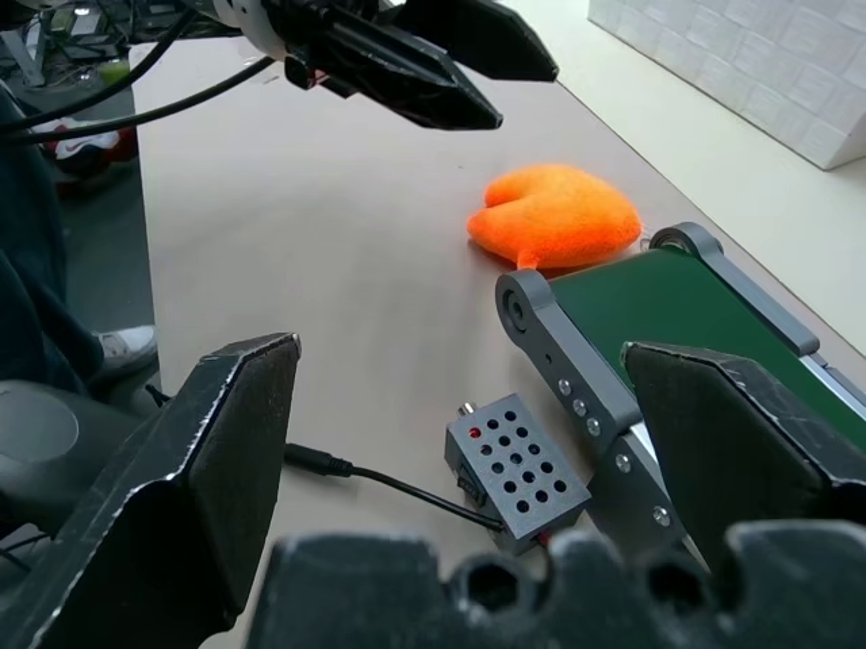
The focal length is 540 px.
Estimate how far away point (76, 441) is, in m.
0.346
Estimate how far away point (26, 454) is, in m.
0.330
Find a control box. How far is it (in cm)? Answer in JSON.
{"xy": [521, 468], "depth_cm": 22.5}
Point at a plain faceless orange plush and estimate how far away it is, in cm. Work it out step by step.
Location: (558, 217)
Opposite edges: (471, 216), (639, 216)
Size in the image = 639 − 471 = 168 px
Actual size ≈ 10.3 cm
Distance = focal length × actual size ÷ size in the image = 540 × 10.3 ÷ 168 = 33.1 cm
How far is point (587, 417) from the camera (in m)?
0.218
